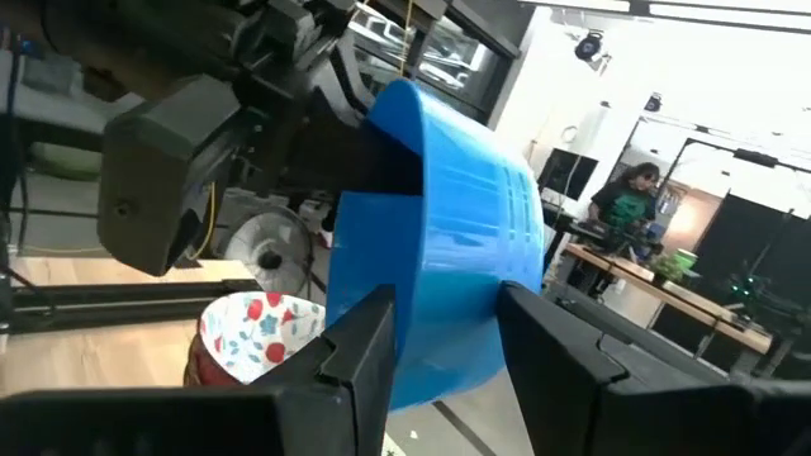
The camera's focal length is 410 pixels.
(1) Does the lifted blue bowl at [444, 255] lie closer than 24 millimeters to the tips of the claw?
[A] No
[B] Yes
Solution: [B]
